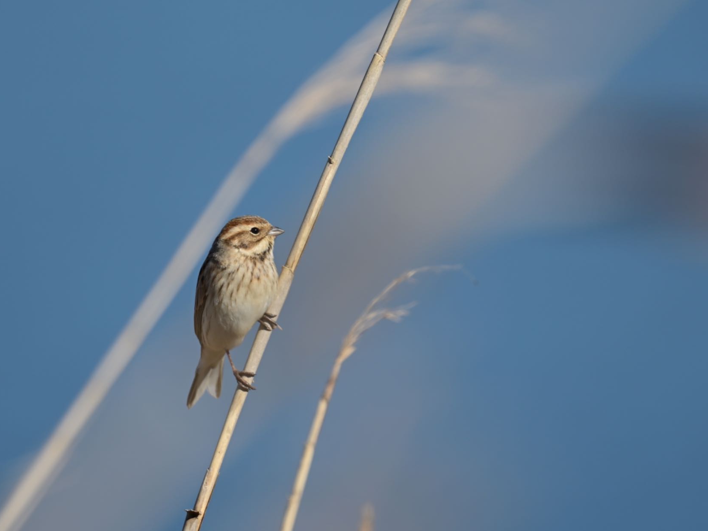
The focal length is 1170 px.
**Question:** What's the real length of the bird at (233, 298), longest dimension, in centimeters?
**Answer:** around 13.5 cm

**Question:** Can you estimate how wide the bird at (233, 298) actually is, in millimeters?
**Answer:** around 55 mm

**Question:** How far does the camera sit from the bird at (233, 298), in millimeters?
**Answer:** around 774 mm

